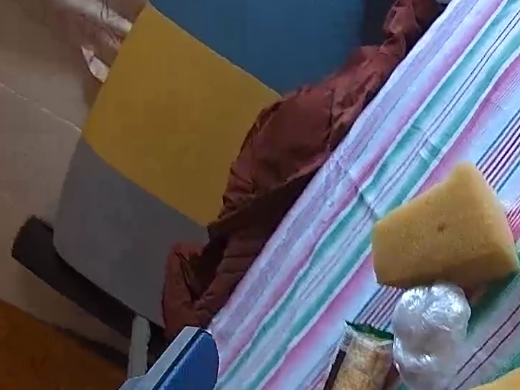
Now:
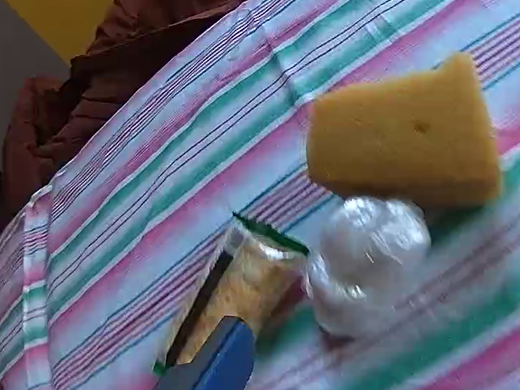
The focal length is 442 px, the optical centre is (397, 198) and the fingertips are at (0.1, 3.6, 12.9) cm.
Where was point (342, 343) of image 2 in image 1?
out of view
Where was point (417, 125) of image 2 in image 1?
[438, 227]
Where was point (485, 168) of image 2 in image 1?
[489, 246]
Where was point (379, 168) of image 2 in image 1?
[422, 265]
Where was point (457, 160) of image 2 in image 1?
[470, 245]
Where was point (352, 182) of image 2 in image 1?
[408, 279]
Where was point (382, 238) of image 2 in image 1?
[429, 314]
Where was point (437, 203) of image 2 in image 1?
[477, 281]
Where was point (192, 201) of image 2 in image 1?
[319, 321]
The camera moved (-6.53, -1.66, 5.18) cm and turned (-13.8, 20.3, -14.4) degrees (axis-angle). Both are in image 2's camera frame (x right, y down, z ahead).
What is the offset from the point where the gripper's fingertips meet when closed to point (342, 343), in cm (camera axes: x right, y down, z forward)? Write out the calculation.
Match in image 1: out of view, so can't triangulate
Depth by eye ≈ 19.7 cm
Right of the camera ≈ -2.6 cm
Down from the camera ≈ 6.7 cm
Offset = (right, down, depth) − fingertips = (-2.6, 6.7, 19.7) − (0.1, 3.6, 12.9) = (-2.7, 3.1, 6.8) cm
Between the fingers? no
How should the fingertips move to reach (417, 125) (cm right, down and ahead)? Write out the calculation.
Match in image 1: (438, 227)
Lens distortion: small
Without the rotation = (438, 227) rotated by (13.8, -20.3, 14.4) degrees = (284, 108)
Shift in x = 284 − 417 = -133 px
Pixels from centre = 284 − 397 = -113 px
Depth = (focal length × move right − pixels from centre × move ahead) / shift = (442 × (-6.53) − (-113) × 5.18) / (-133) = (-2886.26 − (-585.34)) / (-133) = -2300.92 / (-133) = 17.3 cm
Right of the camera = (x − centre x) × depth / focal length = (417 − 397) × 17.3 / 442 = 0.8 cm
Down from the camera = (y − centre y) × depth / focal length = (125 − 198) × 17.3 / 442 = -2.9 cm
Offset = (right, down, depth) − fingertips = (0.8, -2.9, 17.3) − (0.1, 3.6, 12.9) = (0.7, -6.5, 4.4) cm
Between the fingers? no
